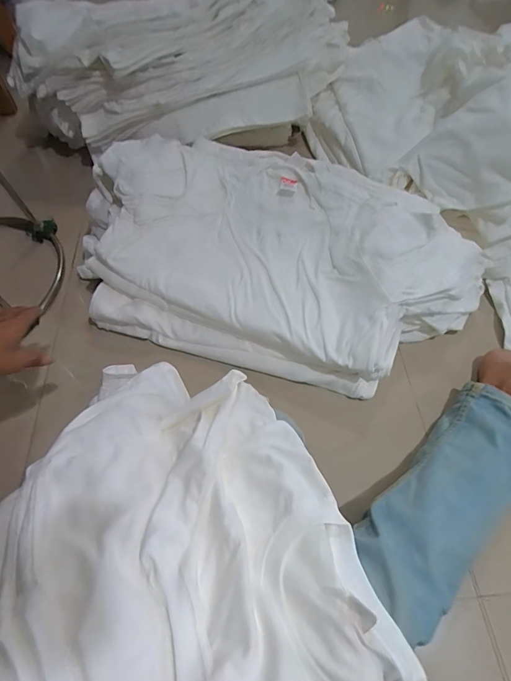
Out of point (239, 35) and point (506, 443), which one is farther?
point (239, 35)

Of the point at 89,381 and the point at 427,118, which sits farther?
the point at 427,118

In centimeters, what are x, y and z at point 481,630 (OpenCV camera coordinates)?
(26.9, 34.5, 45.4)

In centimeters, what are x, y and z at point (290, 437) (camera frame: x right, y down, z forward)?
(3.9, 10.9, 42.8)

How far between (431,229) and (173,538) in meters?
0.58

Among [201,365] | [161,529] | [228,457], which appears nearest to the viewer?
[161,529]

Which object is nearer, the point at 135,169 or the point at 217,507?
the point at 217,507

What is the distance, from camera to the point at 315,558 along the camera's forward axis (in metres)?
0.36

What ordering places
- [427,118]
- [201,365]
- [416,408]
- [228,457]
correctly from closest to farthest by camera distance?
1. [228,457]
2. [416,408]
3. [201,365]
4. [427,118]

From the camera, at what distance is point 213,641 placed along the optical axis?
0.33m

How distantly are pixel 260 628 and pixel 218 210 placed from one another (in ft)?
2.00

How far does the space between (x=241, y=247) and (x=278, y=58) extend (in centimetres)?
53.4

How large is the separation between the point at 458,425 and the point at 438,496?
0.408 feet

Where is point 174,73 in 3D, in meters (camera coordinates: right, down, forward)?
(-0.185, -0.610, 0.871)

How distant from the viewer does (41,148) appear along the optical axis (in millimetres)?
1060

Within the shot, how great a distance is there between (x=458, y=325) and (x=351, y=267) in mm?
221

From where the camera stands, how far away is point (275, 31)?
872mm

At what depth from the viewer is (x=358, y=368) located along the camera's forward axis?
21.67 inches

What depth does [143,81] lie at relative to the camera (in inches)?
33.54

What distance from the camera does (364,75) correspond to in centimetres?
95.8

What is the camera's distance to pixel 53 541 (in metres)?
0.35

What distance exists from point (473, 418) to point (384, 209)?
1.147 feet

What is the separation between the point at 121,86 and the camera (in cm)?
84.9
